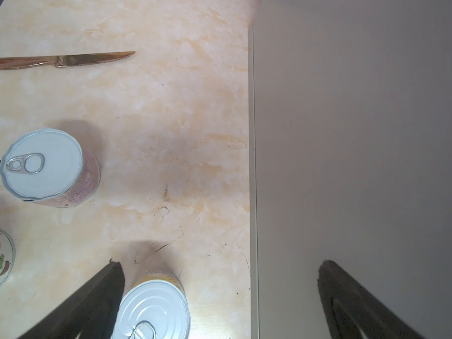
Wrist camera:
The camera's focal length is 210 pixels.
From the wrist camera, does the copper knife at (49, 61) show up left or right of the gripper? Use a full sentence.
Horizontally, the copper knife at (49, 61) is offset from the gripper to the left.
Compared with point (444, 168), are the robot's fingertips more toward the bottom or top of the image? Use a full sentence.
The robot's fingertips are closer to the bottom edge than point (444, 168).
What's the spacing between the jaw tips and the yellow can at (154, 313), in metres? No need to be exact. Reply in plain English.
Straight-line range from the fingertips to the yellow can at (154, 313): 0.15 metres.
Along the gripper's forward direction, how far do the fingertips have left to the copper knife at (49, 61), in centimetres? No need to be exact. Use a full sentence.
The approach depth from the fingertips to the copper knife at (49, 61) is about 28 centimetres.
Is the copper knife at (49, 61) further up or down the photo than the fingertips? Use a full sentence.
In the photo, the copper knife at (49, 61) appears further up.
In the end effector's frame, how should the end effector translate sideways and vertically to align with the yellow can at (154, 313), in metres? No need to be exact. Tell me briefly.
Shift 0.06 metres left and 0.13 metres down.
